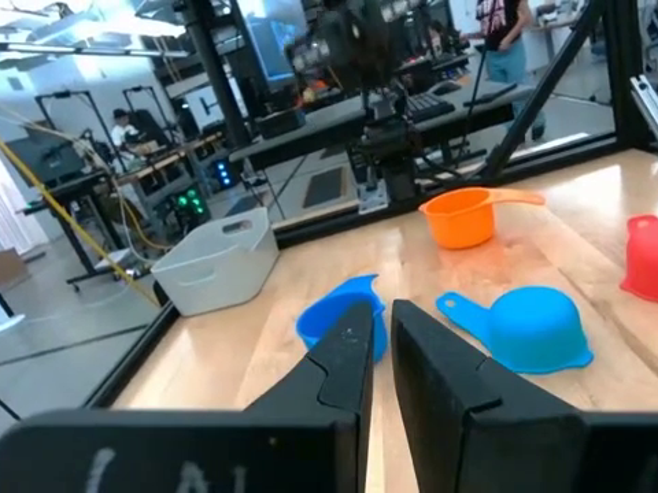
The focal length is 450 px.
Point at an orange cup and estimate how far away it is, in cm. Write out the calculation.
Location: (455, 214)
Edge pixels: (432, 232), (521, 190)
Size in the image = √((521 - 432)² + (232 - 190)²) = 98 px
Actual size ≈ 12.0 cm
Distance = focal length × actual size / size in the image = 450 × 12.0 / 98 = 55.1 cm
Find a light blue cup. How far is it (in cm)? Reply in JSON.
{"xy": [528, 329], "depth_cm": 31.7}
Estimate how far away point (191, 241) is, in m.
0.74
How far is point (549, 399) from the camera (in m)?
0.06
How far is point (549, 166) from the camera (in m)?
0.70
